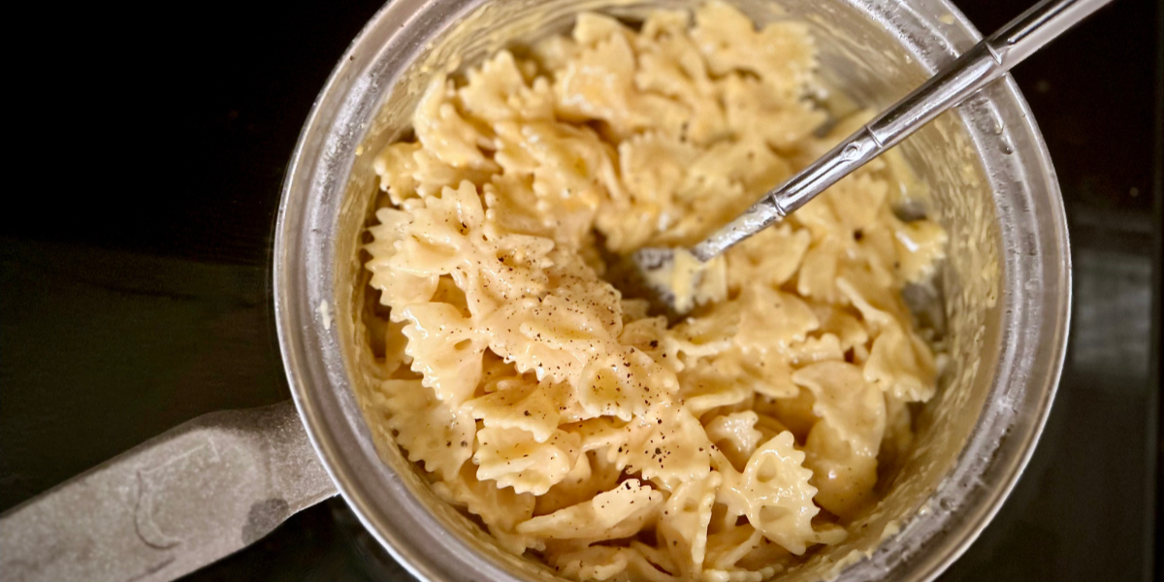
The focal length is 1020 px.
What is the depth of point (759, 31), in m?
0.245
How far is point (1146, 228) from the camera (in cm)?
25.5
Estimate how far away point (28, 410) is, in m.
0.223
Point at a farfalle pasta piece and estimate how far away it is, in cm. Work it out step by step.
Pixel: (843, 435)
Opposite edges: (838, 362), (849, 517)
Apparent size = sqrt((849 - 838)^2 + (517 - 362)^2) = 155 px
True size: about 3.5 cm
Distance from the camera = focal length * true size / apparent size = 1020 * 3.5 / 155 = 23.0 cm
